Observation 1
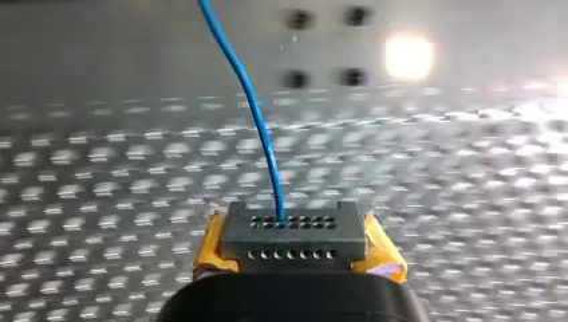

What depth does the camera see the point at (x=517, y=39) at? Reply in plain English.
It's about 21.9 cm away.

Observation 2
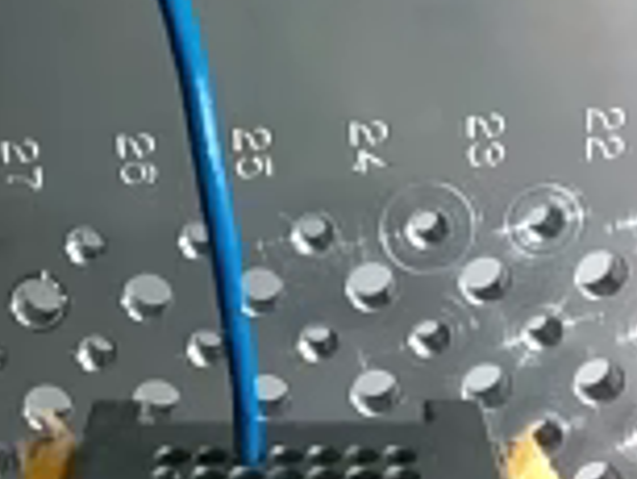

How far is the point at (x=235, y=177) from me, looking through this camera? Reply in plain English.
21.7 cm.

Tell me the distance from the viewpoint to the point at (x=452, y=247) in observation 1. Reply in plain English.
25.9 cm, roughly.

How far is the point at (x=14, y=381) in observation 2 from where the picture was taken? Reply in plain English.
Roughly 22.5 cm from the viewpoint.

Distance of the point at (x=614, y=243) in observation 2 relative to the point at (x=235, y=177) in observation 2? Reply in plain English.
About 6.7 cm apart.

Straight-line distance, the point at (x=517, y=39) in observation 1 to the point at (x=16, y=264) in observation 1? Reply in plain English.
The distance is about 31.3 cm.

